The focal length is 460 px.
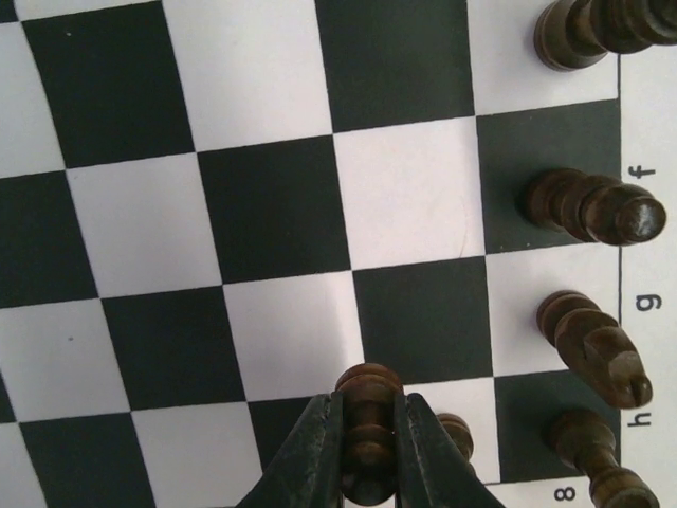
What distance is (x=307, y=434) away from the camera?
73mm

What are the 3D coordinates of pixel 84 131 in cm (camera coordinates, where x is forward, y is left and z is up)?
(12.4, 6.8, 3.3)

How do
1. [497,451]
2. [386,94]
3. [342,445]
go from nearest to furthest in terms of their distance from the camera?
[342,445] < [386,94] < [497,451]

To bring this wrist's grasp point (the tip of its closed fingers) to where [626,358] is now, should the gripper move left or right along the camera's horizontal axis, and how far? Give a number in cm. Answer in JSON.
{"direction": "right", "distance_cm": 5.4}

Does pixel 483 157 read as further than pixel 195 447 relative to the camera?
No

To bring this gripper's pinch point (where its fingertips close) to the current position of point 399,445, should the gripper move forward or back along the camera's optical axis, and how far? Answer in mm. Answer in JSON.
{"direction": "back", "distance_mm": 24}

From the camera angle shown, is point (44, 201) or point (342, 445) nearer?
point (342, 445)

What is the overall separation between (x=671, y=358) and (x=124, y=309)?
160 mm

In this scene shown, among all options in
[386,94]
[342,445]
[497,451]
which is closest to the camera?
[342,445]

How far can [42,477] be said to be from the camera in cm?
15.2

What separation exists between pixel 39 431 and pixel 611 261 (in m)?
0.180

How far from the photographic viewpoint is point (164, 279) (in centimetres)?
13.3

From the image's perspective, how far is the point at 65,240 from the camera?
5.19 inches

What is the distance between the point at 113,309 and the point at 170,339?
0.018m

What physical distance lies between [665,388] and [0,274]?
19.8 cm

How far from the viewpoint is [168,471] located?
0.485ft

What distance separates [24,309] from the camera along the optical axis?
13.8 cm

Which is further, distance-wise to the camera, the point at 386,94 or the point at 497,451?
the point at 497,451

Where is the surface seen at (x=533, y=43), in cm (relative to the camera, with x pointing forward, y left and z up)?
(11.1, -4.9, 5.2)

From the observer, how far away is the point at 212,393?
140 mm

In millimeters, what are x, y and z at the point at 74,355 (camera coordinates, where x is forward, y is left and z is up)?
(140, 79, -30)

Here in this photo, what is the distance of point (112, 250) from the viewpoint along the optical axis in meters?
0.132

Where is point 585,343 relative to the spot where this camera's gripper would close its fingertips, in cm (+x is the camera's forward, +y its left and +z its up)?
(0.7, -5.1, 1.4)

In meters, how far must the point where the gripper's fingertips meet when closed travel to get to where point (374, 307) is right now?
0.040

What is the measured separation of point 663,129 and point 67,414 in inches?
7.49

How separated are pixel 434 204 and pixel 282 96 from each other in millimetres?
49

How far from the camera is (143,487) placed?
0.492ft
